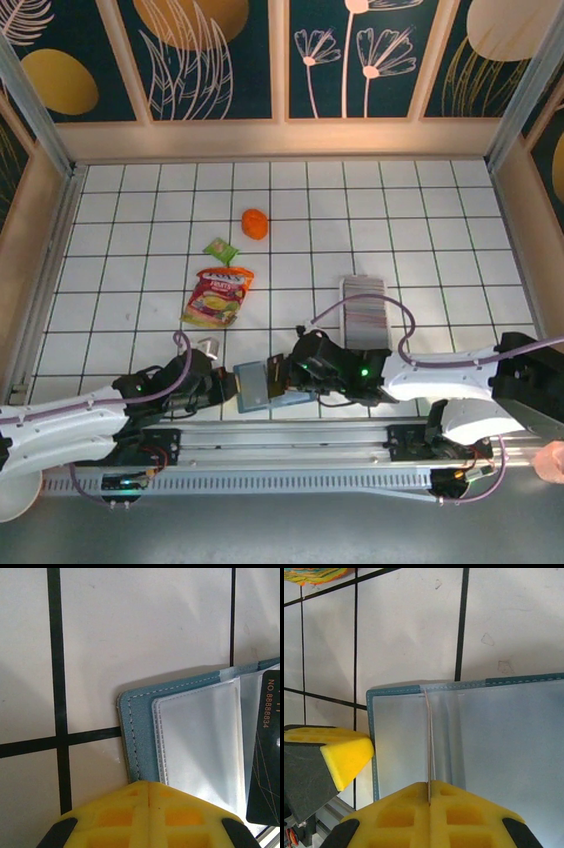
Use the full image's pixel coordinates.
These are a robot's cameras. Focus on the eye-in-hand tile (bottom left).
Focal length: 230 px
Measured at the fingertips, my distance to the open card holder at pixel (190, 743) is 1 inch.
